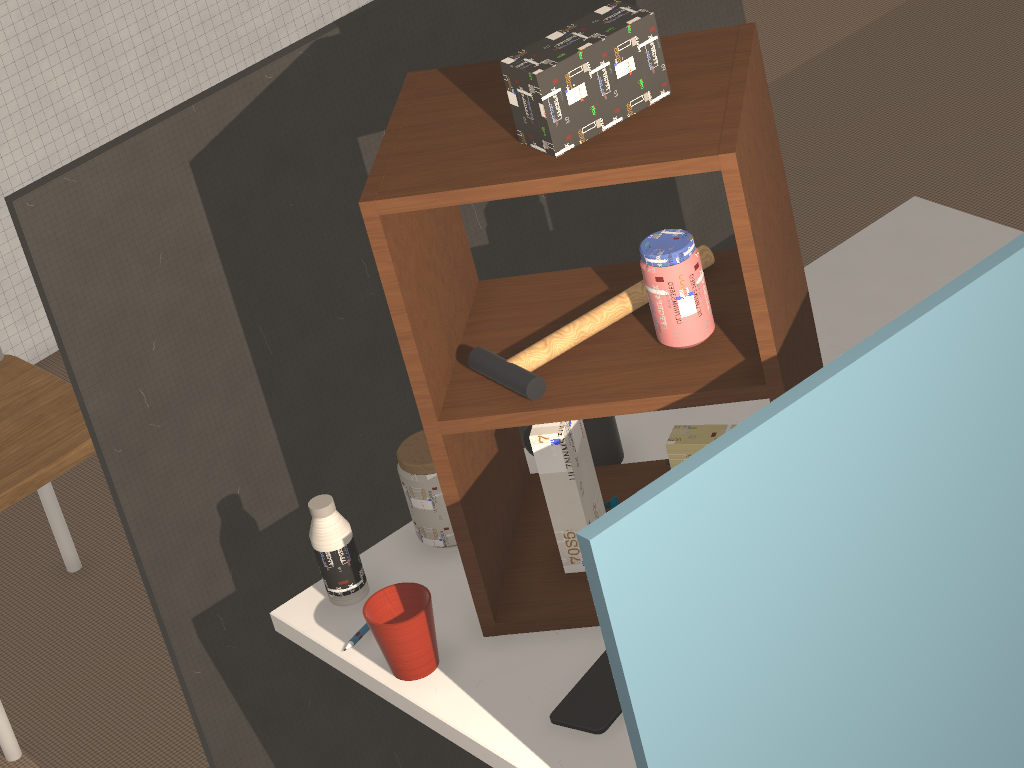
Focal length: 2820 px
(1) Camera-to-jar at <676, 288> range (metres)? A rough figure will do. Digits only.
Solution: 3.0
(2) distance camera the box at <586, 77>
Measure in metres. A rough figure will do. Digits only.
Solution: 2.9
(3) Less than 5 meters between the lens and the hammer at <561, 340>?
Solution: yes
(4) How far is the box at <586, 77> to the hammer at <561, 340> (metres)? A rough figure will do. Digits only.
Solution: 0.3
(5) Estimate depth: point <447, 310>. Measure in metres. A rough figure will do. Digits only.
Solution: 3.1
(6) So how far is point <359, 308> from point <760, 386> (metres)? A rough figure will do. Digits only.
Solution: 0.9
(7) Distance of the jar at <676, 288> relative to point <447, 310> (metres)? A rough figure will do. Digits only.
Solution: 0.3
